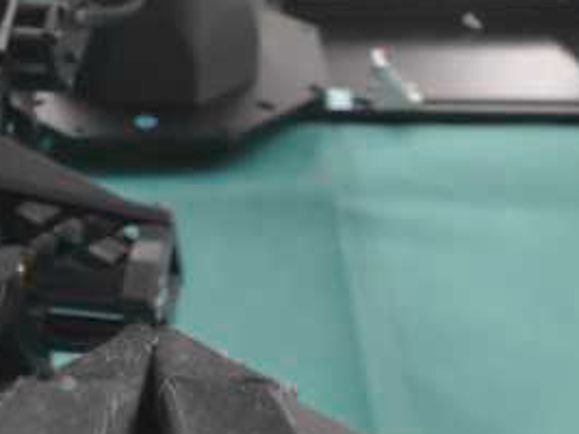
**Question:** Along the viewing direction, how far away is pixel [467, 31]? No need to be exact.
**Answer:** 82 cm

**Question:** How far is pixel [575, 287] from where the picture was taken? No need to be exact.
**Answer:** 61 cm

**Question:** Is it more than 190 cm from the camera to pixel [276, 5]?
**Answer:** nope

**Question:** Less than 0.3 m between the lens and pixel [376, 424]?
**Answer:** nope

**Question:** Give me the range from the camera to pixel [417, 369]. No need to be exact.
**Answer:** 56 cm

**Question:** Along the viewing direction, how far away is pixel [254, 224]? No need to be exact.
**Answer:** 63 cm

